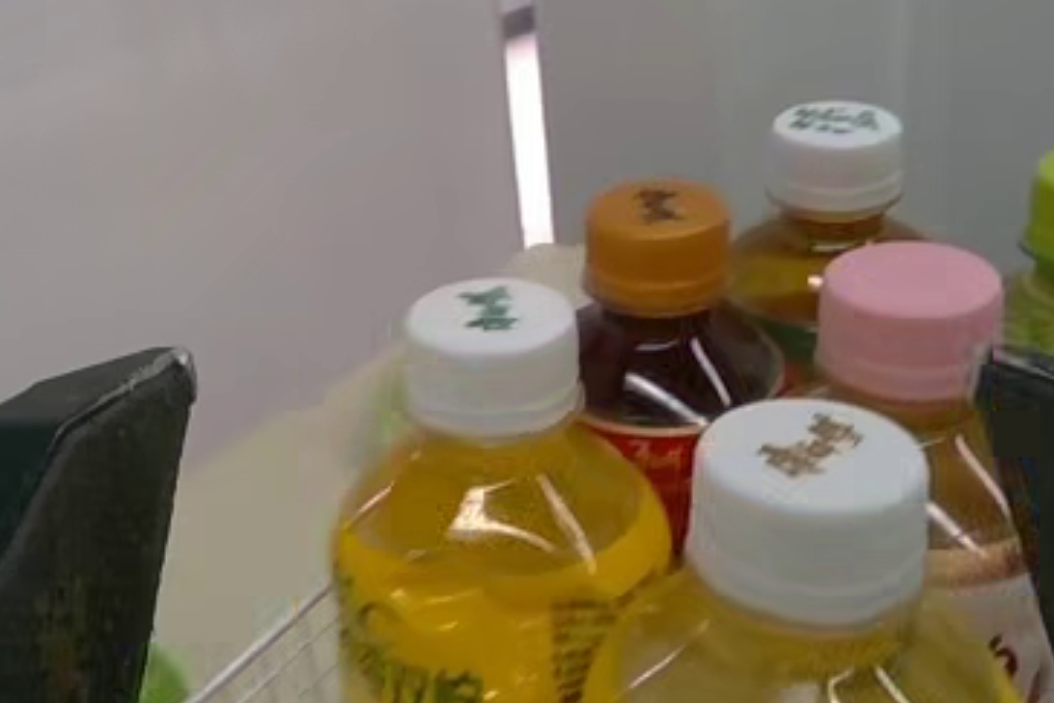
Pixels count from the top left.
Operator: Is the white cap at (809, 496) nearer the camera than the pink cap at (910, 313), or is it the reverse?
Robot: The white cap
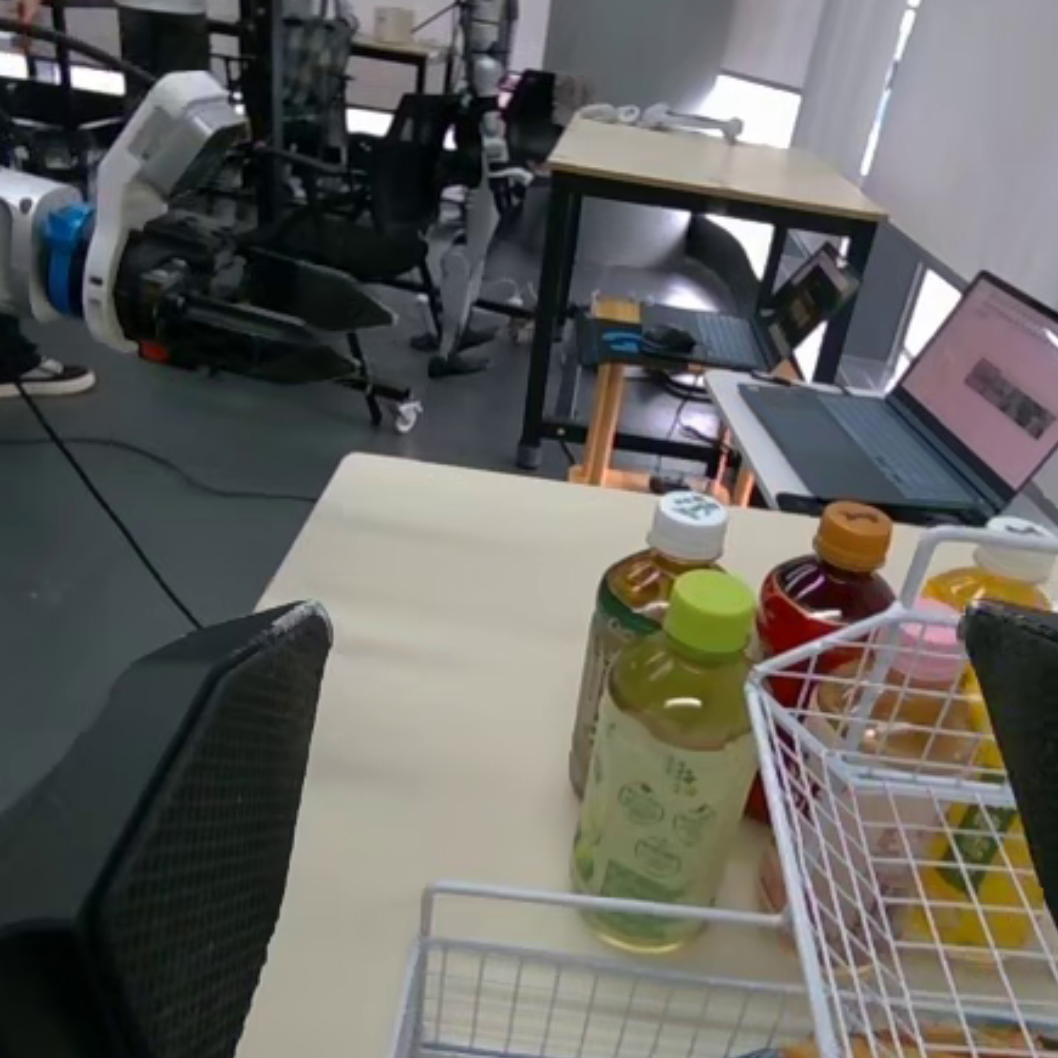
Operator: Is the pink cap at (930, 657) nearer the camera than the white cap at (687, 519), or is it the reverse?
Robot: The pink cap
